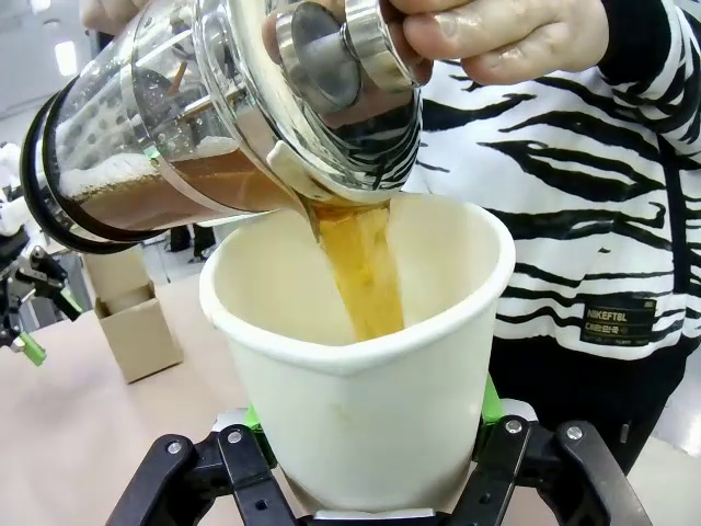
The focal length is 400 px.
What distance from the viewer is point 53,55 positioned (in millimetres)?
2858

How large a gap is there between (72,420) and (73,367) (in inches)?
5.95

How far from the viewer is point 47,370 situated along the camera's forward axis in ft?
1.598

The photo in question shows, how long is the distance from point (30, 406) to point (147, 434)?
234 mm

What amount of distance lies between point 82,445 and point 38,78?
513.6 centimetres

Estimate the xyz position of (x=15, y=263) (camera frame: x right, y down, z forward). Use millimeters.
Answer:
(-363, -10, 324)

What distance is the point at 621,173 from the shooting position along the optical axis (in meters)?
0.247

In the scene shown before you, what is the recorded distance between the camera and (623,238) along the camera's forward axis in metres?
0.256

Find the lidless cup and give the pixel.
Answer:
[374, 373]

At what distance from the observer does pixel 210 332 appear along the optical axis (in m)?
0.557

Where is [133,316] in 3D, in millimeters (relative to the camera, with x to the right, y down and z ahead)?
(-262, 53, 432)

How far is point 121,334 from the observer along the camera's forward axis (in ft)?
1.404

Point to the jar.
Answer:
[208, 121]

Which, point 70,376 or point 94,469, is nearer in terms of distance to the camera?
point 94,469

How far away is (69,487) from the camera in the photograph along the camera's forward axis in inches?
10.64

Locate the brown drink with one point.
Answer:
(356,264)

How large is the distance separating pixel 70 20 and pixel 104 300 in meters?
3.508

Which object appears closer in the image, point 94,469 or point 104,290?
point 94,469

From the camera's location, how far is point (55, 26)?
2.215m

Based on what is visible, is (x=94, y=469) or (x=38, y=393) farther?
(x=38, y=393)
